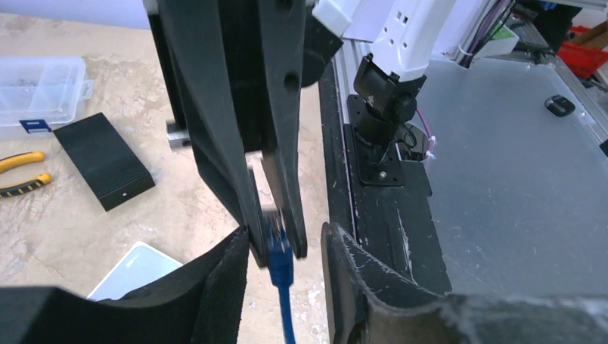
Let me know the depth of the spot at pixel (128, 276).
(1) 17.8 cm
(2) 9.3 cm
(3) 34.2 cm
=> (3)
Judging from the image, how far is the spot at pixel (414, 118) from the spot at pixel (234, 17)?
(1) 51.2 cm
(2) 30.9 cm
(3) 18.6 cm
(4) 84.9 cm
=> (1)
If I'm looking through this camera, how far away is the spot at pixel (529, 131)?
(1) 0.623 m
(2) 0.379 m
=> (1)
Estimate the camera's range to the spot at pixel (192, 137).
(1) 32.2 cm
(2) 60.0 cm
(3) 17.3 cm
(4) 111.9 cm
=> (3)
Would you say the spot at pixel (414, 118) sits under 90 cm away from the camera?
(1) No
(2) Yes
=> (2)
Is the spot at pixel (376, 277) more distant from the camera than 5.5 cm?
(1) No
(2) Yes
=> (2)
